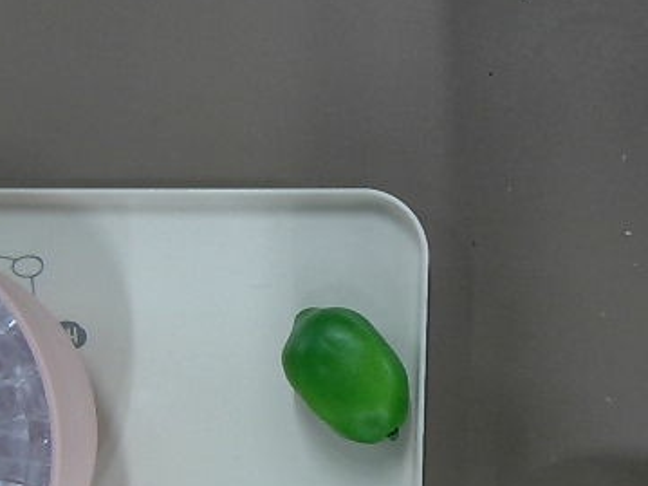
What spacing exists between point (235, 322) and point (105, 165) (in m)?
0.116

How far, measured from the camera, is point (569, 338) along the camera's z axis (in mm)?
396

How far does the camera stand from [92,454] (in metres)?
0.411

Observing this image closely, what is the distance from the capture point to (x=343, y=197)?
431mm

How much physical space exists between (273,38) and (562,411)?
0.803ft

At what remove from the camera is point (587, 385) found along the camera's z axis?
1.285ft

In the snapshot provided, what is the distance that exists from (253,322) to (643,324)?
0.644ft

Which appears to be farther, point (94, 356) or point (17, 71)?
point (17, 71)

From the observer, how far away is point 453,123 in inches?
16.65

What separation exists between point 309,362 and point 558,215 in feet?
0.463

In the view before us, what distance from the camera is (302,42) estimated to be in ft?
1.475

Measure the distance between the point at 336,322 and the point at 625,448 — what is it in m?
0.150

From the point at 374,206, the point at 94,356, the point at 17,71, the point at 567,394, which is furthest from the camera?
the point at 17,71

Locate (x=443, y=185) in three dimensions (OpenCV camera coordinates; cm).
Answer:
(6.0, -2.9, 42.1)

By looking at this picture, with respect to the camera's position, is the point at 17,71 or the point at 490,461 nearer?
the point at 490,461

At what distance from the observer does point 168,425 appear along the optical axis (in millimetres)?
447

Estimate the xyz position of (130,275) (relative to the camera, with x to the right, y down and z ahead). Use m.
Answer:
(-0.104, 0.018, 0.461)

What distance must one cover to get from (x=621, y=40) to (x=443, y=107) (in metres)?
0.093

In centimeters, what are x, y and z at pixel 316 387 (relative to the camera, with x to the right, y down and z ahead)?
(-0.3, 6.6, 38.1)

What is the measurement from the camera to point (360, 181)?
43.3 centimetres

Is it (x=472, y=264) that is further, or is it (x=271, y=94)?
(x=271, y=94)

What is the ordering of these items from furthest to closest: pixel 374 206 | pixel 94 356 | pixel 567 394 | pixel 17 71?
1. pixel 17 71
2. pixel 94 356
3. pixel 374 206
4. pixel 567 394

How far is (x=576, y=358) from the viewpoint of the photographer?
0.395 meters
